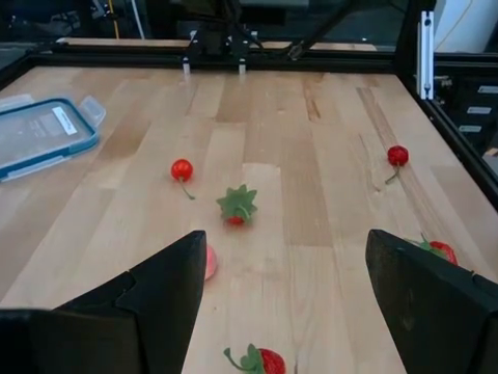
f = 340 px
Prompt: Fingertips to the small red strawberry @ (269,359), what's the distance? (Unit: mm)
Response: 152

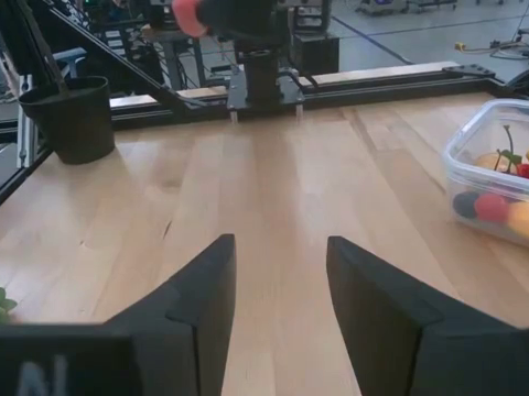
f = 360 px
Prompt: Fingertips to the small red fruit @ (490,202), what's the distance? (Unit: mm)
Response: 259

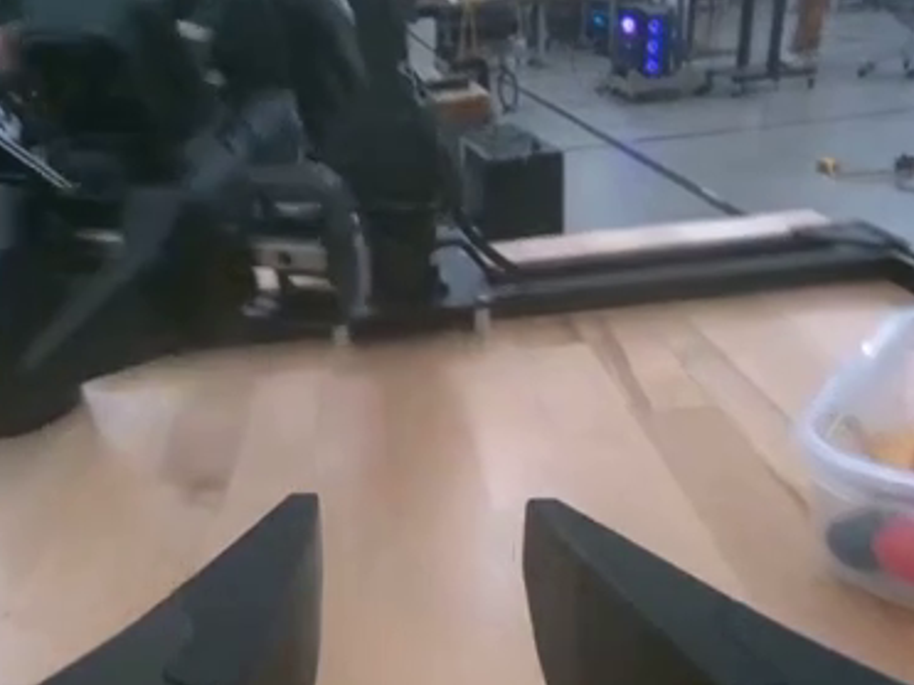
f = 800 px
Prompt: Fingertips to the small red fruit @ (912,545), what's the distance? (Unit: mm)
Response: 270

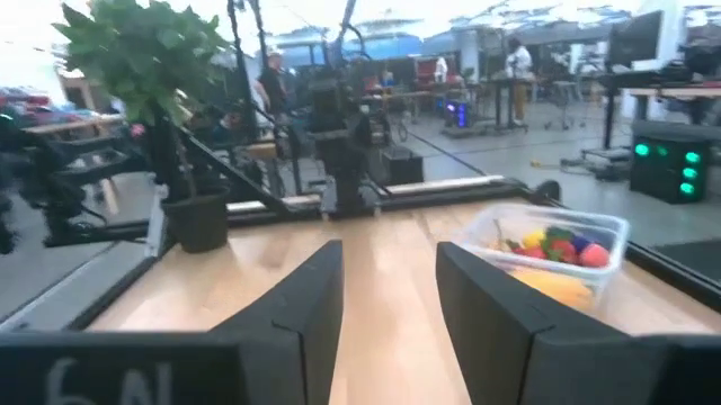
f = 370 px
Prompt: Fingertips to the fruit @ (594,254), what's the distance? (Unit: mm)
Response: 418

